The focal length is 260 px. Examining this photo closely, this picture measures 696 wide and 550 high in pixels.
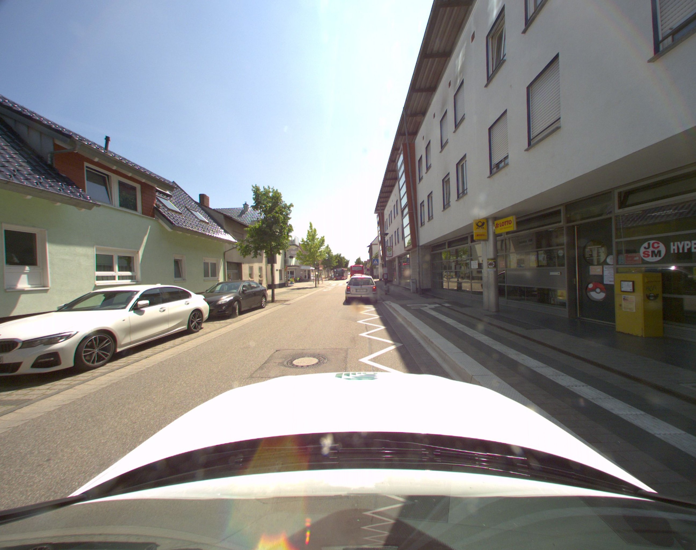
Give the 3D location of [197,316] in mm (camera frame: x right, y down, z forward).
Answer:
(-4599, 1265, 7725)

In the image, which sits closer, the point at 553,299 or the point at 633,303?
the point at 633,303

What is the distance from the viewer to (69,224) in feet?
28.5

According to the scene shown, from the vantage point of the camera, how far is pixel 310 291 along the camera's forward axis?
2497 centimetres

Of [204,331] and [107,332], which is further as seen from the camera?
[204,331]

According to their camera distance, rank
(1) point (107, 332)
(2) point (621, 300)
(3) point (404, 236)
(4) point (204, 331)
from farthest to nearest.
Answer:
1. (3) point (404, 236)
2. (4) point (204, 331)
3. (2) point (621, 300)
4. (1) point (107, 332)

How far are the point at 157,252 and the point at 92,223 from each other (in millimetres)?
3189

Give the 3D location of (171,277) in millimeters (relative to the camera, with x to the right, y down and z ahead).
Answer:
(-9375, 227, 13435)

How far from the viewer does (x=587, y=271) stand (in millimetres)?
6539

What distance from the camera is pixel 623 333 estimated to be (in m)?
5.17

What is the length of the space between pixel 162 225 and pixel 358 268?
36.3 meters

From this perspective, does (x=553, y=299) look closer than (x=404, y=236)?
Yes

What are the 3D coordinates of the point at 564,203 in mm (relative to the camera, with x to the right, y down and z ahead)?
(5644, -1841, 6940)

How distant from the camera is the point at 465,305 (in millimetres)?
9837

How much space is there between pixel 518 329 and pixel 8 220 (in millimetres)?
13450

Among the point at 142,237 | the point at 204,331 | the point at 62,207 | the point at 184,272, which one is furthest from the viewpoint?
the point at 184,272

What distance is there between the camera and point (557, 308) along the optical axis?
7314mm

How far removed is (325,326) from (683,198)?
7.75 metres

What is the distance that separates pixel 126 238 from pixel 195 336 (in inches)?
280

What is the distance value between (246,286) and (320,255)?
20.9m

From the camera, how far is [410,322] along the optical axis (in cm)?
731

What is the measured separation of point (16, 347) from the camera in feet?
13.4

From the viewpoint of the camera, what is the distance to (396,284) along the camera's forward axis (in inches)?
1151
